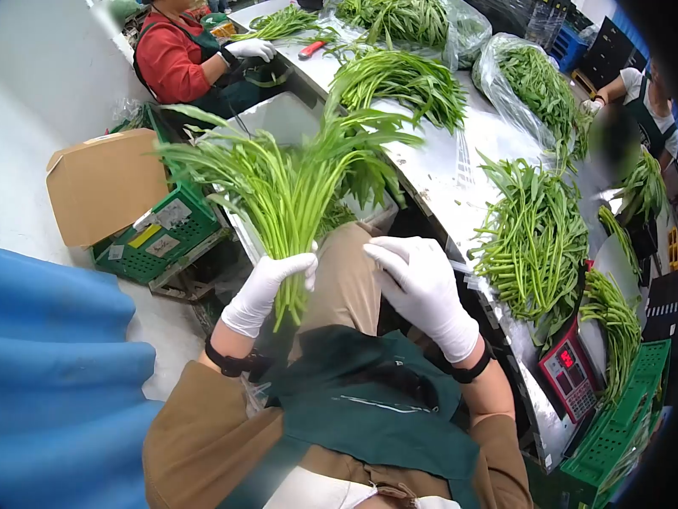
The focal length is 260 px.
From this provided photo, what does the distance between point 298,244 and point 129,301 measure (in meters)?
0.535

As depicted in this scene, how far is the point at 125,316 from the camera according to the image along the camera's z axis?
1.491 feet

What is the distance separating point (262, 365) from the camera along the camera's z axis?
15.43 inches

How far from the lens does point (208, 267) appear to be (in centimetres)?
140.0

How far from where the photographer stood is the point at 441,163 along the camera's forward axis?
1.850 feet

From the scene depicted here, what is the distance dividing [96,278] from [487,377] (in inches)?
34.81

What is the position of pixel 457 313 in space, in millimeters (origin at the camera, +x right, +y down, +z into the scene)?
(145, 71, 287)

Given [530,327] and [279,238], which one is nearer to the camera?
[279,238]

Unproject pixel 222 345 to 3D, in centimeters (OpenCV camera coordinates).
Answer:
(-16.4, 13.2, 32.9)

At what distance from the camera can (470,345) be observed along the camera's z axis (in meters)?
0.289

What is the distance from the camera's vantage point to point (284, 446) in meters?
0.204

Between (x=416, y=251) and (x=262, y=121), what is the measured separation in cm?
85.0

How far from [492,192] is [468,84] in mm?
467

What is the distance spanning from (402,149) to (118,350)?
0.782 metres

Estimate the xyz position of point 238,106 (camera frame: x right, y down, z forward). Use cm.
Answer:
(-37.4, -57.7, 83.9)

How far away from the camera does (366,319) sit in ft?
1.817

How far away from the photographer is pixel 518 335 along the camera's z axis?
1.487 feet

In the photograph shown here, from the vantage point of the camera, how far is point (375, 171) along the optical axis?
42.3 centimetres

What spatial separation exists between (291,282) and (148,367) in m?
0.487
